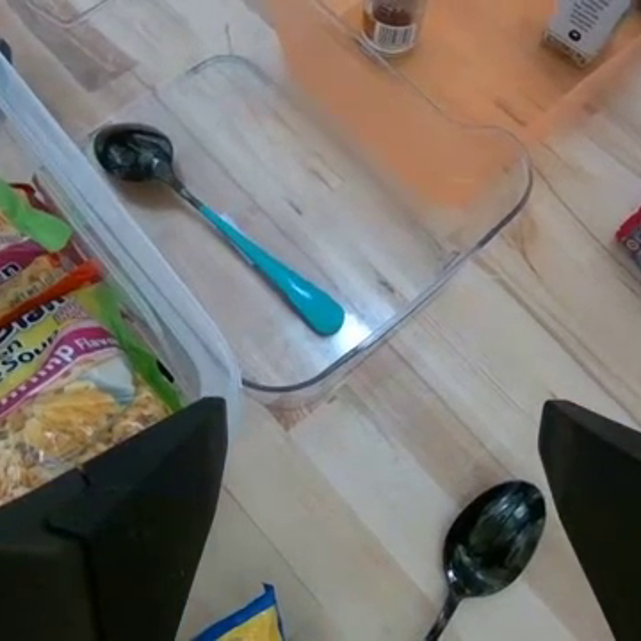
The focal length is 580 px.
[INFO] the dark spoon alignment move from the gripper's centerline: Right by 0.07 meters / down by 0.14 meters.
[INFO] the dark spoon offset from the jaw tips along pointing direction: 0.13 meters.
